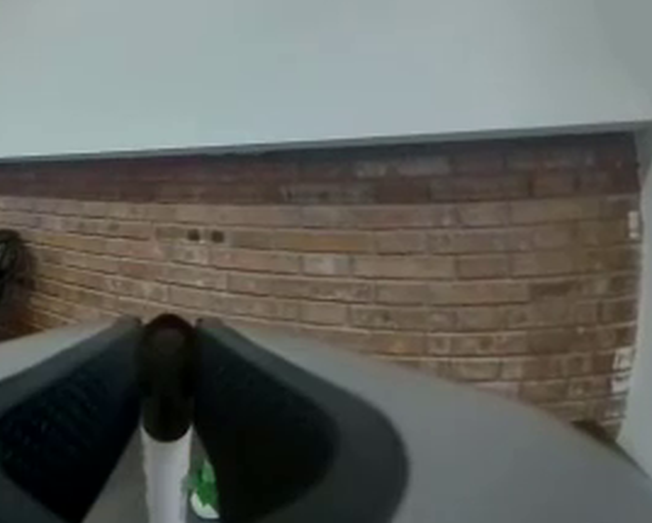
Prompt: Length of the straight line joining pixel (120,108) and pixel (183,154) (centimetres)? Answer in JSON.
Response: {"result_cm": 23.3}

Prompt: Let me know the depth of pixel (288,212). [centimetres] Answer in JSON.
Response: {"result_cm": 94.4}

Prompt: Give me the range from the camera to pixel (71,280). [centimetres] Answer in JSON.
Response: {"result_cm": 104.3}

Prompt: depth check: pixel (169,212) vs pixel (166,81), which is farther
Answer in JSON.
Response: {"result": "pixel (169,212)"}

Prompt: How far apart are pixel (169,212) and pixel (166,81) in real space, point to point (centimetres)? Answer in JSON.
Response: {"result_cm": 37.9}

Prompt: Has pixel (183,154) got more than 150 centimetres of space between it and the camera? Answer in JSON.
Response: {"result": false}

Prompt: Estimate how far from the lens pixel (480,181) is. [centimetres] Answer in JSON.
Response: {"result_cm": 89.1}

Prompt: Need depth of pixel (120,108) from the camera. [centimetres] Answer in JSON.
Response: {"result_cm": 82.4}

